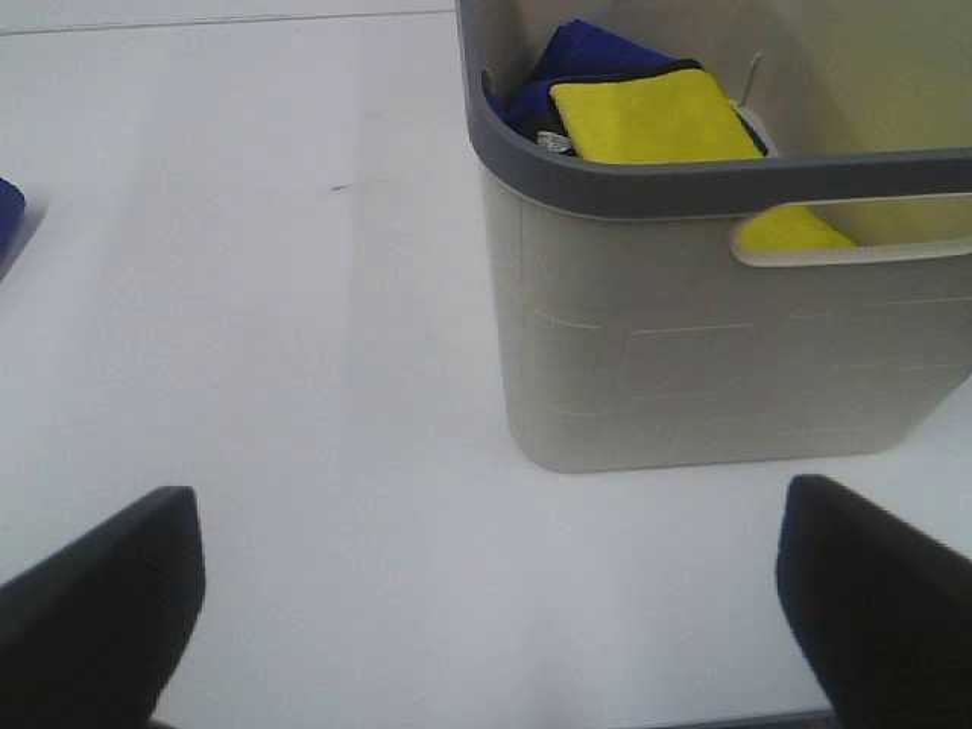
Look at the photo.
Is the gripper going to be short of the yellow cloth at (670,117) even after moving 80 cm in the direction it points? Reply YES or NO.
NO
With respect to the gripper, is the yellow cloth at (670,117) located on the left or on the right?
right
